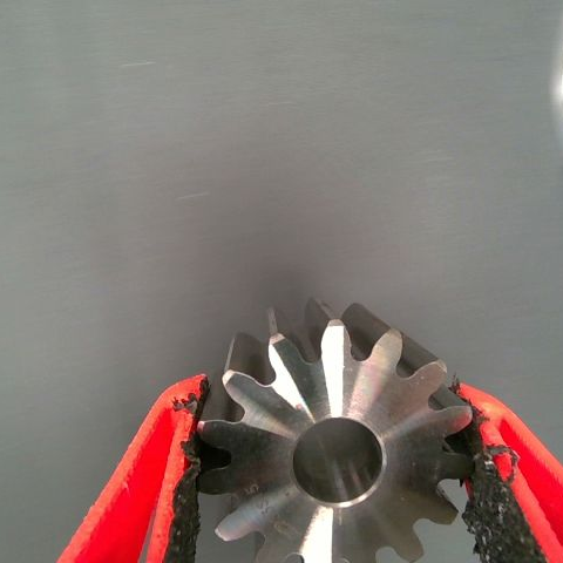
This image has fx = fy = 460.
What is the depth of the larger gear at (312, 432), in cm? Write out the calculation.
Physical size ≈ 4.4 cm
Opposite edges: (199, 432), (455, 432)
Apparent size = 455 − 199 = 256 px
Distance from the camera = focal length × physical size / apparent size = 460 × 4.4 / 256 = 7.9 cm
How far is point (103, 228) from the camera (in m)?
0.16
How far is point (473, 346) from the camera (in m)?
0.19
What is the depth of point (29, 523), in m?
0.18
